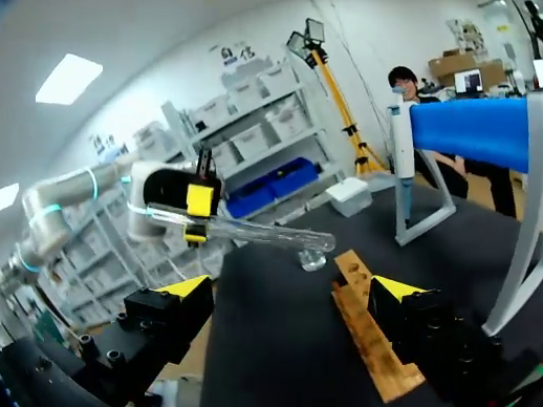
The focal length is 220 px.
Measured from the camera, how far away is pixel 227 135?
2200 millimetres

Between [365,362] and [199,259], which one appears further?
[199,259]

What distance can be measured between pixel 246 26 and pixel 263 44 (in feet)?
1.100

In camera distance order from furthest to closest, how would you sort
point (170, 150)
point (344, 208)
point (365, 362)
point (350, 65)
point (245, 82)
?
point (350, 65) → point (170, 150) → point (245, 82) → point (344, 208) → point (365, 362)

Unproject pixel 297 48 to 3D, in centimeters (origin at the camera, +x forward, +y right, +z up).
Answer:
(175.8, 21.4, 149.9)

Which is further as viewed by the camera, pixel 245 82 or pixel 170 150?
pixel 170 150

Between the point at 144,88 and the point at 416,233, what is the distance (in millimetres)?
2871

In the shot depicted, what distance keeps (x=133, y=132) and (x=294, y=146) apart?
193.9cm

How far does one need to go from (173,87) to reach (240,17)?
115.0 centimetres

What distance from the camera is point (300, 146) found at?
239.6 centimetres

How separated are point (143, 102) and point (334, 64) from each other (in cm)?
229.4

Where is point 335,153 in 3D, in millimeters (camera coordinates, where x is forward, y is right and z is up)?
(2338, 708, 554)

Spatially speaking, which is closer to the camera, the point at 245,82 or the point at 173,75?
the point at 245,82

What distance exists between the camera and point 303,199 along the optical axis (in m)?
2.252

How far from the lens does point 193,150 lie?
1.806 meters

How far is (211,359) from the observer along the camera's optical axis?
0.365 meters

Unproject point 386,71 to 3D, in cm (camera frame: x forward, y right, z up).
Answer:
(214.6, 140.4, 166.7)

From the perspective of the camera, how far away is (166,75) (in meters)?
2.048

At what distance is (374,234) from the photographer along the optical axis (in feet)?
1.598

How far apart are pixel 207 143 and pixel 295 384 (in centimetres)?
226.4

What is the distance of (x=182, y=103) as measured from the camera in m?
2.158

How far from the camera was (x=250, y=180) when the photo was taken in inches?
97.13

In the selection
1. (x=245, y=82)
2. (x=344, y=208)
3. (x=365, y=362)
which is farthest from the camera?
(x=245, y=82)
